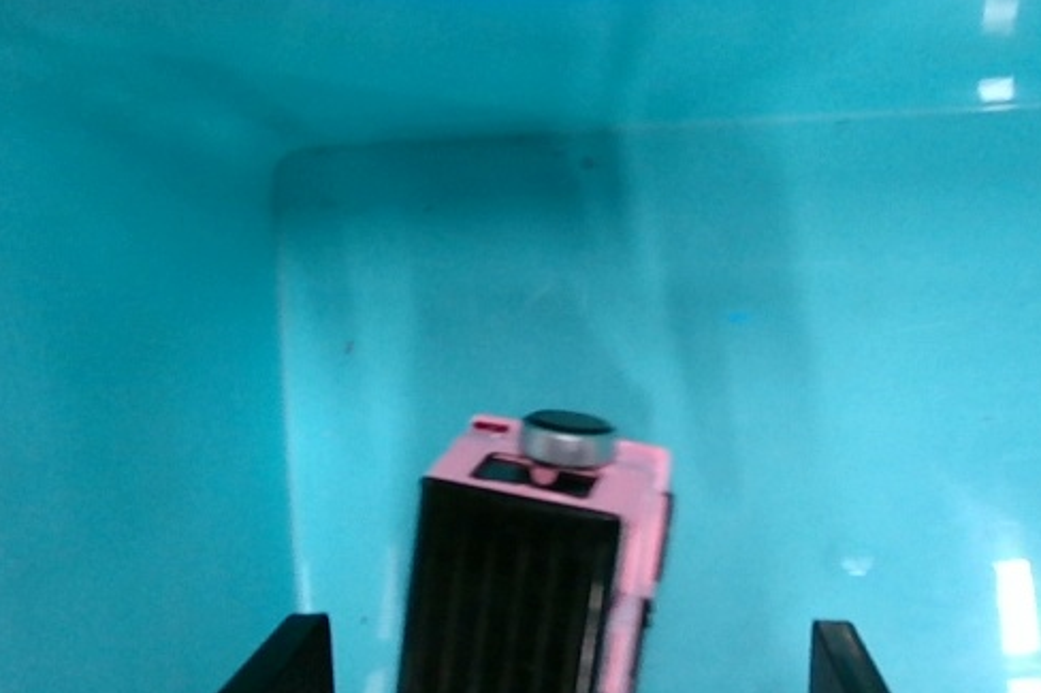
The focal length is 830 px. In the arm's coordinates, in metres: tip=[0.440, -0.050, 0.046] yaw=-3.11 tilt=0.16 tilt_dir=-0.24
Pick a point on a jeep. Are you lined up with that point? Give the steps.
Jeep: at (532, 666)
Where the gripper would land: (578, 638)
Error right in the picture: about -0.003 m
Error up in the picture: about 0.004 m
Picture right, in the arm's axes = (cos(yaw), sin(yaw)) = (cos(-3.11), sin(-3.11)) = (-1.000, -0.032)
Picture up, in the arm's axes = (-sin(yaw), cos(yaw)) = (0.032, -1.000)
Move = error right * picture right + error up * picture up = -0.003 * (-1.000, -0.032) + 0.004 * (0.032, -1.000) = (0.003, -0.004) m
Goal = tip + move = (0.440, -0.050) + (0.003, -0.004) = (0.443, -0.054) m
Length of the move = sqrt(0.003^2 + (-0.004)^2) = 0.005 m
Lined up (within 0.02 m)? 0.005 < 0.02, so yes
